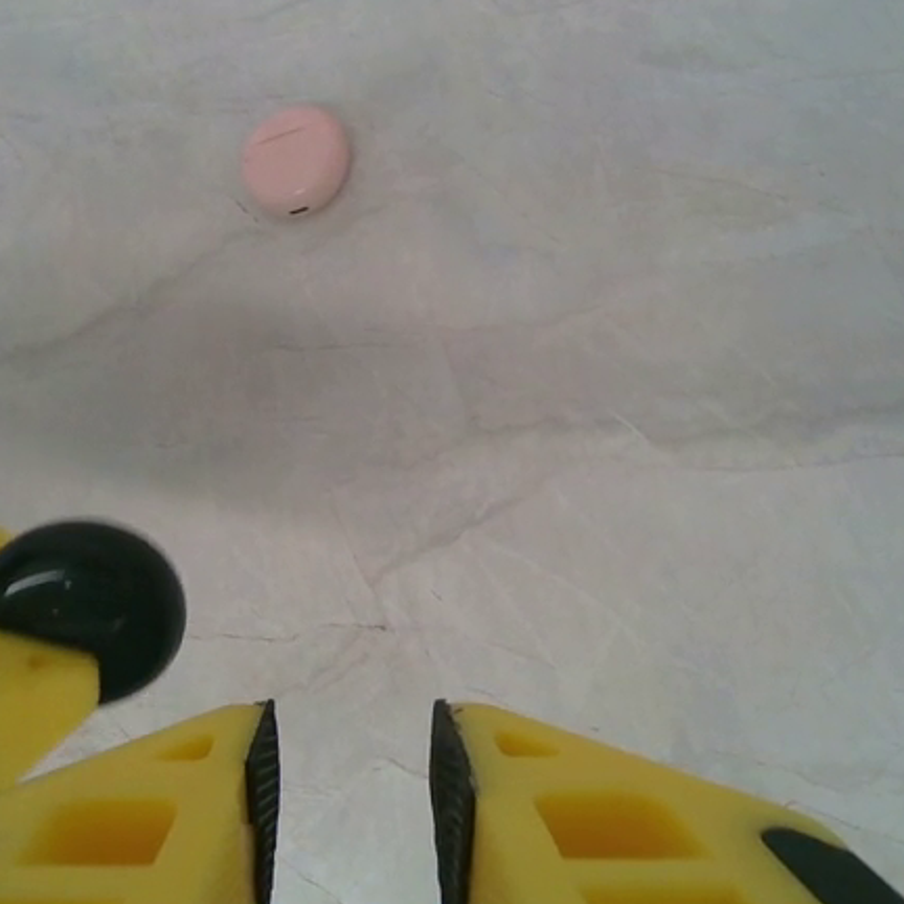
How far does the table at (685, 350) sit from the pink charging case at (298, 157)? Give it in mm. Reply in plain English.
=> Straight-line distance, the pink charging case to the table: 177 mm.
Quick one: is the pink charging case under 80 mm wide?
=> yes
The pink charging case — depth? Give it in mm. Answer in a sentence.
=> Judging by eye, the pink charging case is 351 mm from the camera.
